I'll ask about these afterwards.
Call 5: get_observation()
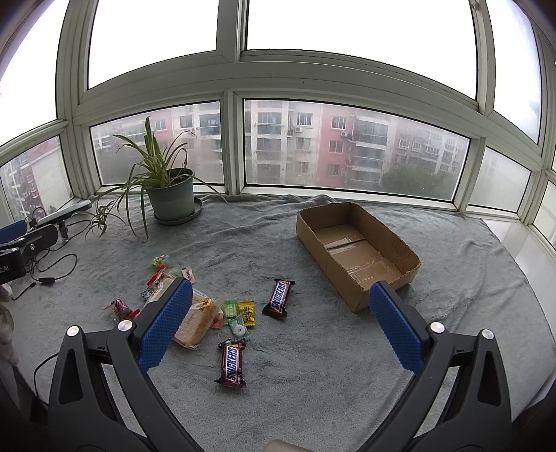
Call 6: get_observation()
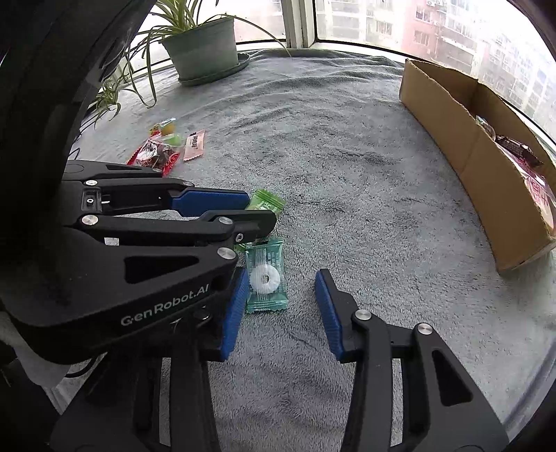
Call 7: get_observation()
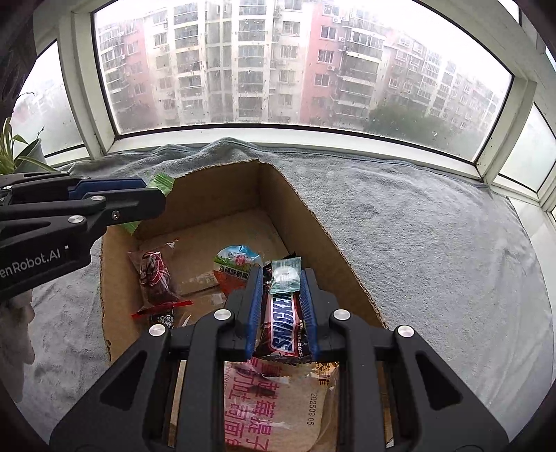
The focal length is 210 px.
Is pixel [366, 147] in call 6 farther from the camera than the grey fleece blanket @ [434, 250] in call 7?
no
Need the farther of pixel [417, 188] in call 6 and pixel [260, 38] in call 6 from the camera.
pixel [260, 38] in call 6
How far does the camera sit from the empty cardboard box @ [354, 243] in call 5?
about 48.2 cm
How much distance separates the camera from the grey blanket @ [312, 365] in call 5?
about 24.9 cm
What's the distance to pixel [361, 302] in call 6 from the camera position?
about 11.1 cm
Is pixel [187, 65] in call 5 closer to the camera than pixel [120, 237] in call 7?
no
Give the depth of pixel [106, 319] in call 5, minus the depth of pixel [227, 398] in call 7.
17.5 cm
